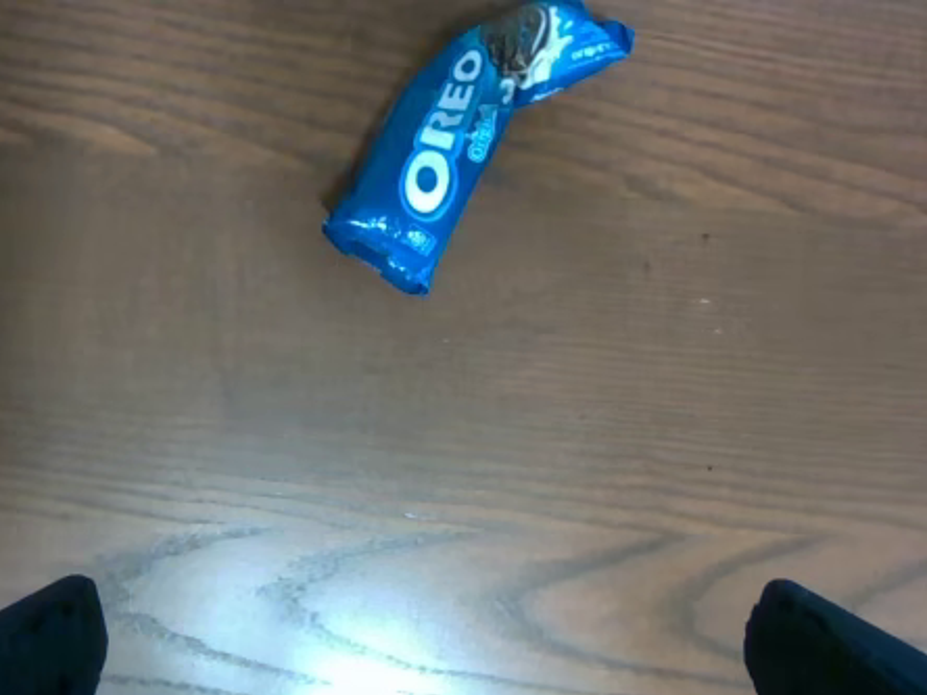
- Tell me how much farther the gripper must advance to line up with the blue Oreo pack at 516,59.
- Still 28.0 centimeters.
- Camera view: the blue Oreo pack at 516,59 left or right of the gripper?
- Easy: right.
